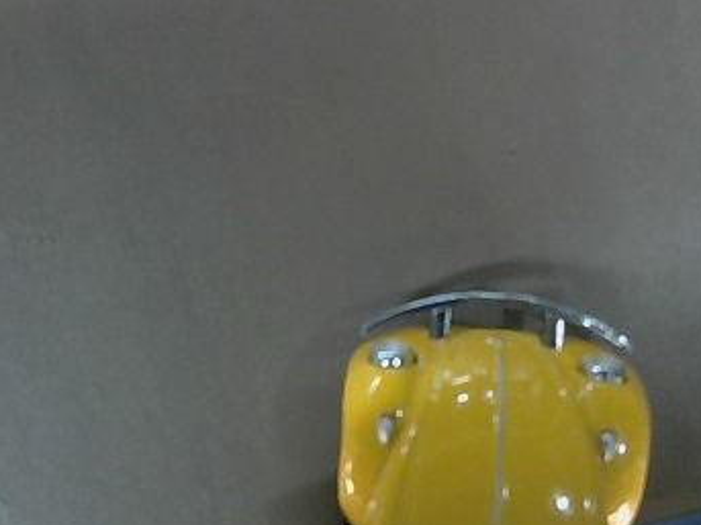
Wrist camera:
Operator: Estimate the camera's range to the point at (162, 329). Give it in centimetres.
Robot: Estimated at 16.7 cm.
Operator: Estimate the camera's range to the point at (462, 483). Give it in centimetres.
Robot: Estimated at 13.7 cm.
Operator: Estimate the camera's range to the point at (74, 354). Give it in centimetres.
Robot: Estimated at 16.8 cm.
